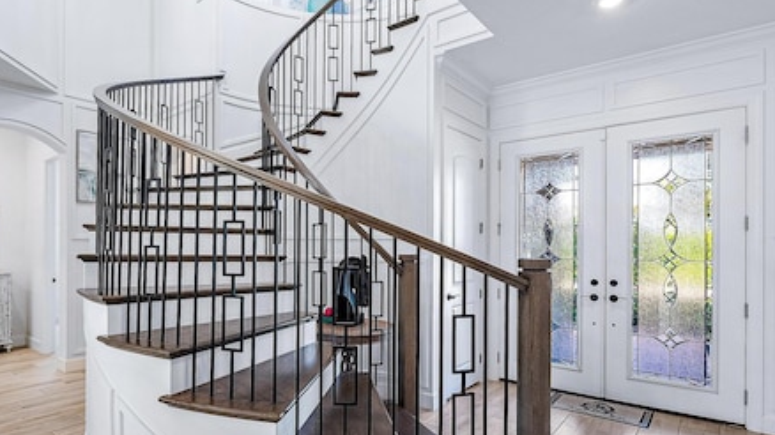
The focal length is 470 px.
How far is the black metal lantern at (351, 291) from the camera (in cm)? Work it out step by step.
Edge pixels: (350, 256), (350, 326)
Real size: about 36.9 cm
Size in the image = 326 - 256 = 70 px
Distance from the camera = focal length * real size / size in the image = 470 * 36.9 / 70 = 247.8 cm
